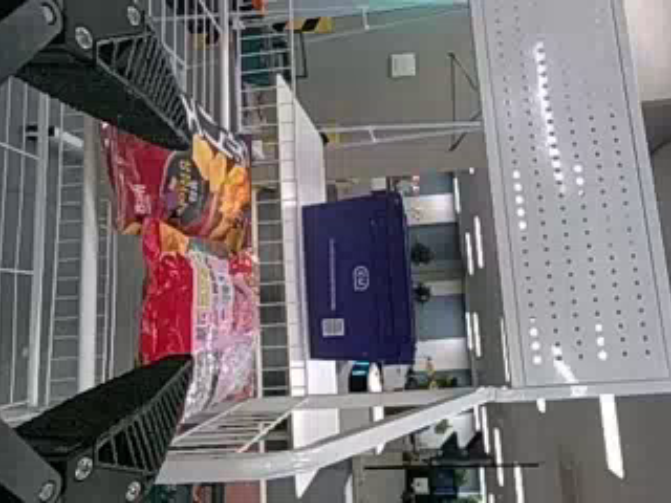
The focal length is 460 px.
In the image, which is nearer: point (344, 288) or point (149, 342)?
point (149, 342)

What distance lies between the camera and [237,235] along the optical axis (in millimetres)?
522

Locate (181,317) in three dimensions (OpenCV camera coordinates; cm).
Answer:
(-12.0, 5.2, 36.6)

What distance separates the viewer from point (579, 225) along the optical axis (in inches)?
20.79

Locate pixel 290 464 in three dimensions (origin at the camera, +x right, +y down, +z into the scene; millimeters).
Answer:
(-29, 138, 298)

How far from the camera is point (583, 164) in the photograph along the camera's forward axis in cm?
53.9

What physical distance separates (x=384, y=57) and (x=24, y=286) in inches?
83.14

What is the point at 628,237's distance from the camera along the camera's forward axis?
0.518m

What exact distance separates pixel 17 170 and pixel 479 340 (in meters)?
6.725

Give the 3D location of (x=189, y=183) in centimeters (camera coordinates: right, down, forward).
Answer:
(-12.6, -5.9, 40.4)

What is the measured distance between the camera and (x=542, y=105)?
0.558m

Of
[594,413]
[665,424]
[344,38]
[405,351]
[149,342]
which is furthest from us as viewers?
[594,413]

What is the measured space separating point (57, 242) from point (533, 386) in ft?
2.226

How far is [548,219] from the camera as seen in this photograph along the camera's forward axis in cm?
53.4

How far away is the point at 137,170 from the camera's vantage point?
1.181ft

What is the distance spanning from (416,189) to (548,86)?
20.599 feet

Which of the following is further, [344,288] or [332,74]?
[332,74]

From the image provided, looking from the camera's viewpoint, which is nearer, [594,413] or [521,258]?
[521,258]

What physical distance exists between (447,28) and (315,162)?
122.9 cm

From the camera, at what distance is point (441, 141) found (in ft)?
8.194

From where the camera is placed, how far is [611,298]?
51.1 cm

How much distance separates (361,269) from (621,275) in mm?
928

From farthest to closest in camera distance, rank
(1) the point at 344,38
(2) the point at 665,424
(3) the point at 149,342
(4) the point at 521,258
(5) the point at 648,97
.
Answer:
(2) the point at 665,424, (1) the point at 344,38, (5) the point at 648,97, (4) the point at 521,258, (3) the point at 149,342
